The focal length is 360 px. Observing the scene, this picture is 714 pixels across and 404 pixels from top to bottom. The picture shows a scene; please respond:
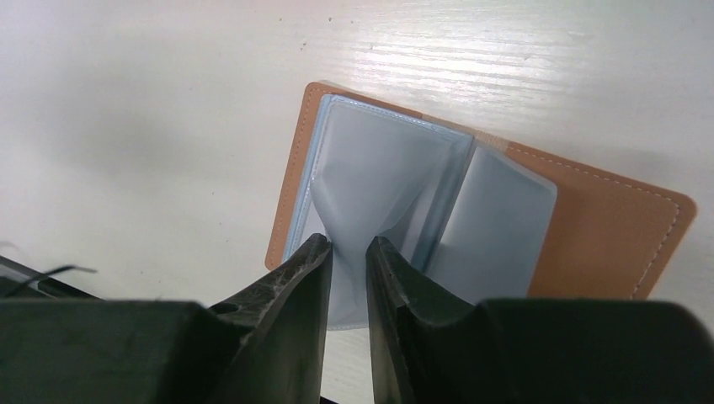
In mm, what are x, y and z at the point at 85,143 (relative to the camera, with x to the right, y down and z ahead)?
(-196, -42, 263)

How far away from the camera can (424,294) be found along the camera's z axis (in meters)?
0.084

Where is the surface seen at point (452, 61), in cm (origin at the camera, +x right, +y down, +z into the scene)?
(4.2, -6.0, 15.5)

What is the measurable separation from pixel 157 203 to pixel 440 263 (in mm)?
190

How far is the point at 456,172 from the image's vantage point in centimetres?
15.8

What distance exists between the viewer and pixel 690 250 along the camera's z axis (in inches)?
5.25

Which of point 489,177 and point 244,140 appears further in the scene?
point 244,140

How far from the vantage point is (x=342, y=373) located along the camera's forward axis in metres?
0.206

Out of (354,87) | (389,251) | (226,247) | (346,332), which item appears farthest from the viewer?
(226,247)

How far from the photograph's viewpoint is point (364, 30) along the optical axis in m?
0.168

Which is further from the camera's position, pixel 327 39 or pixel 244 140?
pixel 244 140

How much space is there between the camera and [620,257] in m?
0.142

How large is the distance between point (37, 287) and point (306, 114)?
303 millimetres

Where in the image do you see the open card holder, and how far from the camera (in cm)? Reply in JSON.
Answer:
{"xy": [606, 244], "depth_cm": 14.3}

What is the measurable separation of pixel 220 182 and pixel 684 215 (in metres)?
0.220

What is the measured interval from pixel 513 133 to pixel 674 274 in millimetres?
80

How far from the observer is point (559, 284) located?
153 mm

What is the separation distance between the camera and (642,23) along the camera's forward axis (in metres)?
0.128
